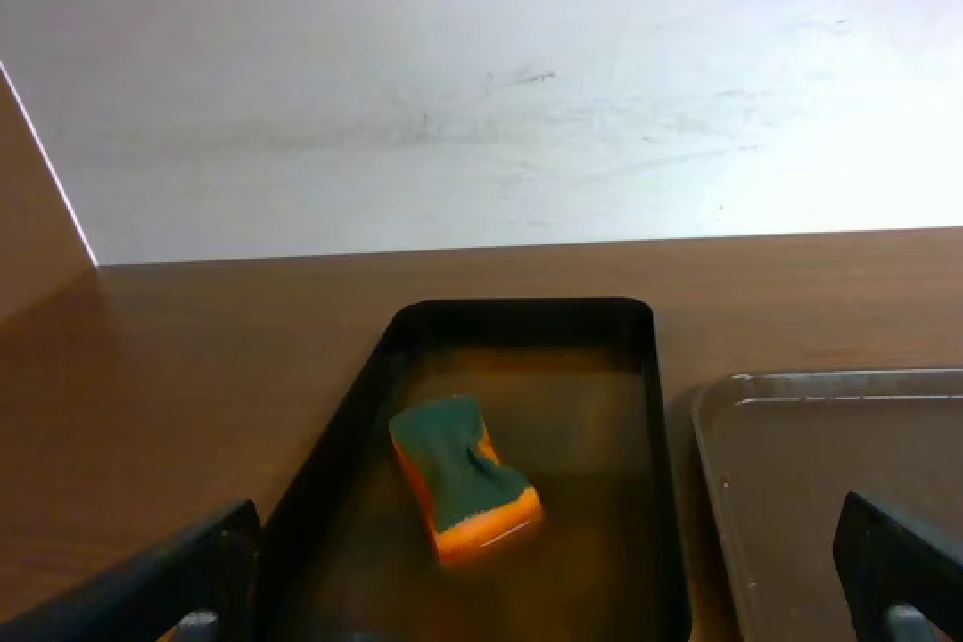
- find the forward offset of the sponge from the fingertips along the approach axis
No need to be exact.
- Around 6 inches to go.
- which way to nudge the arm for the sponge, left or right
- The answer is left.
